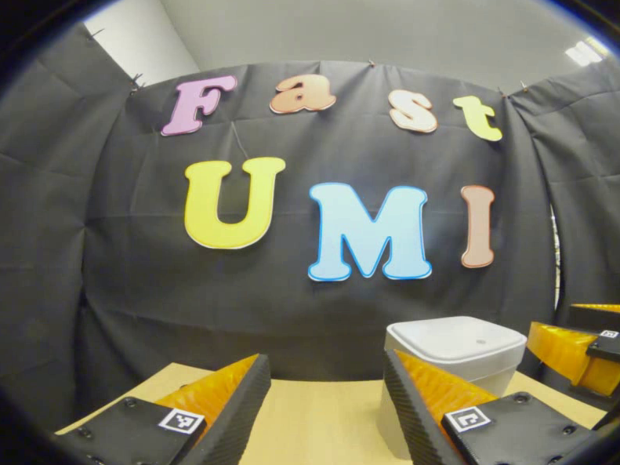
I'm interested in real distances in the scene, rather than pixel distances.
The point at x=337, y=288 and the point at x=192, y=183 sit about 580 mm from each other.
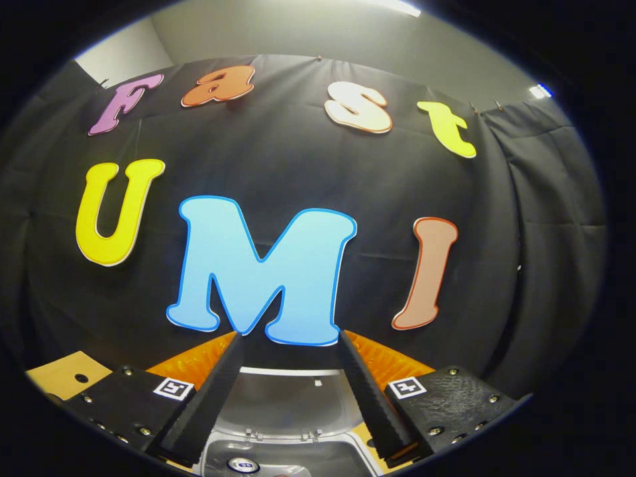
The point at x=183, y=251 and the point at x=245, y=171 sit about 214 mm from each other.
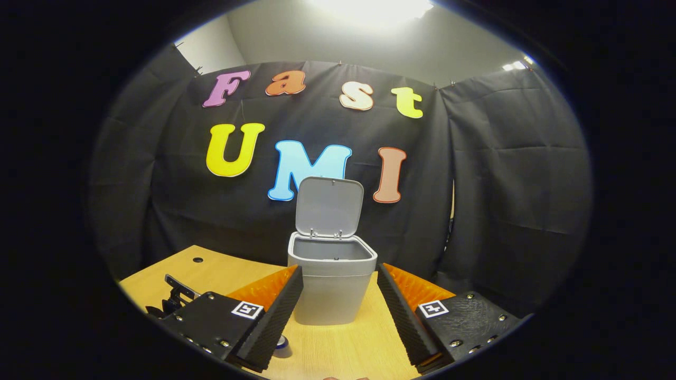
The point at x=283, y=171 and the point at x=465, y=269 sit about 1010 mm from each other.
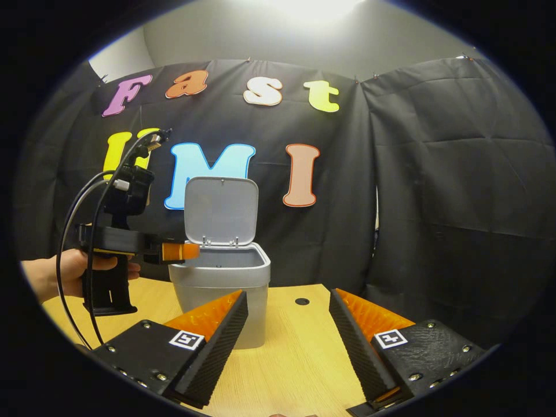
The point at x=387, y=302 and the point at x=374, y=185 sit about 606 mm from each other.
